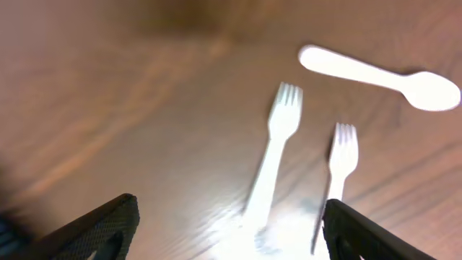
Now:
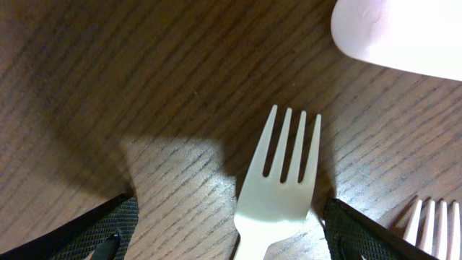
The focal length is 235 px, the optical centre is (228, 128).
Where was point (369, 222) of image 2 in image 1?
on the gripper
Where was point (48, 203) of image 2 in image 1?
[195, 122]
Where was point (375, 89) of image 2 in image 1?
[316, 81]
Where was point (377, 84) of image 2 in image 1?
[316, 79]
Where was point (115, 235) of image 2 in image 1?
on the gripper
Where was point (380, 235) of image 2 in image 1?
on the gripper
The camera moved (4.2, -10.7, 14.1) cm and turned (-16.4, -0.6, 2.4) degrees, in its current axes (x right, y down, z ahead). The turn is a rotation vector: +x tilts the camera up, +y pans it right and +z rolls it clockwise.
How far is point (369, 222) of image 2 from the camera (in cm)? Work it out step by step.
In image 1: it moves with the camera, so can't triangulate
Depth ≈ 7.2 cm
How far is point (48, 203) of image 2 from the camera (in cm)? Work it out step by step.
In image 1: (195, 122)
Lens distortion: small
Without the rotation = (195, 122) rotated by (16.4, 0.6, -2.4) degrees = (194, 54)
Parallax in y = 54 − 203 = -149 px
Pixels from centre = 54 − 128 = -74 px
Depth = (focal length × move down − pixels from centre × move ahead) ÷ parallax = (235 × (-10.7) − (-74) × 14.1) ÷ (-149) = (-2514.5 − (-1043.4)) ÷ (-149) = -1471.1 ÷ (-149) = 9.9 cm
